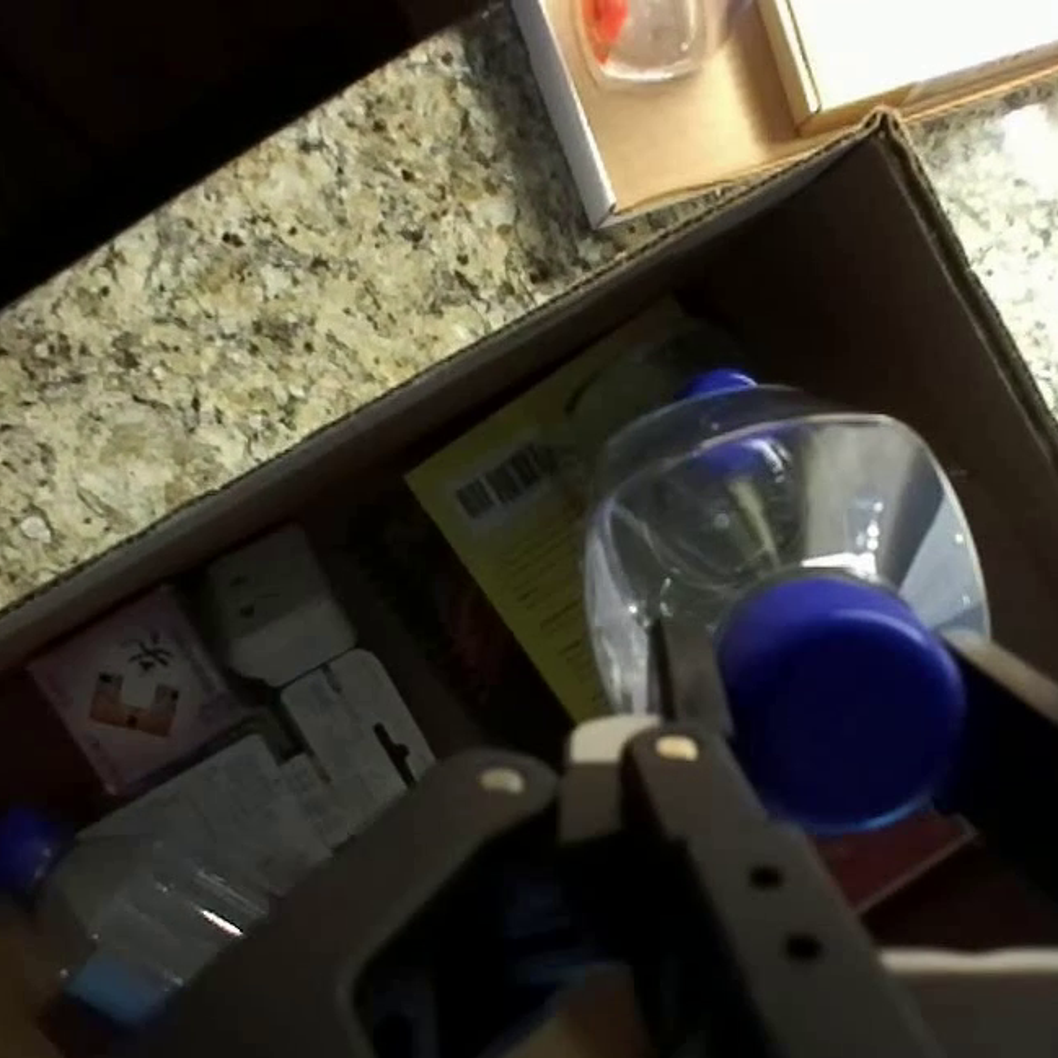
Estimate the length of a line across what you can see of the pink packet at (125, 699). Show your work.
Physical size ~ 5.9 cm
Endpoints: (69, 732), (204, 654)
Apparent size = sqrt((204 - 69)**2 + (732 - 654)**2) = 156 px
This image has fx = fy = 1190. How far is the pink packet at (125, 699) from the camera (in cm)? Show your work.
Depth = focal length * physical size / apparent size = 1190 * 5.9 / 156 = 45.0 cm
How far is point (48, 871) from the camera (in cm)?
47.2
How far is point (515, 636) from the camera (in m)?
0.513
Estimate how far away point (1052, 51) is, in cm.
55.6
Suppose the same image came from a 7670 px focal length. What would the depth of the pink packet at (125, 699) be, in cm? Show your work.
Depth = focal length * physical size / apparent size = 7670 * 5.9 / 156 = 290.1 cm
